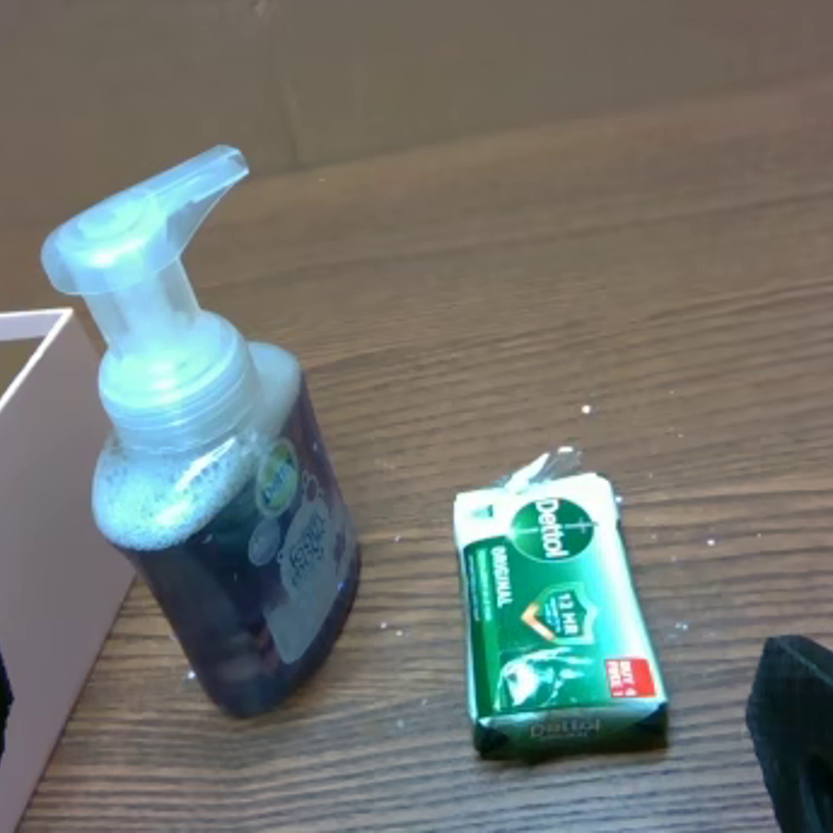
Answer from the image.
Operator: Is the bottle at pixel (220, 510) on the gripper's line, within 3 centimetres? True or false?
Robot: false
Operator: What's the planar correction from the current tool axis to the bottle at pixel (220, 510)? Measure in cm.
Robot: left: 4.0 centimetres, down: 4.5 centimetres
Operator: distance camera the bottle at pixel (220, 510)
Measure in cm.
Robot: 21.2 centimetres
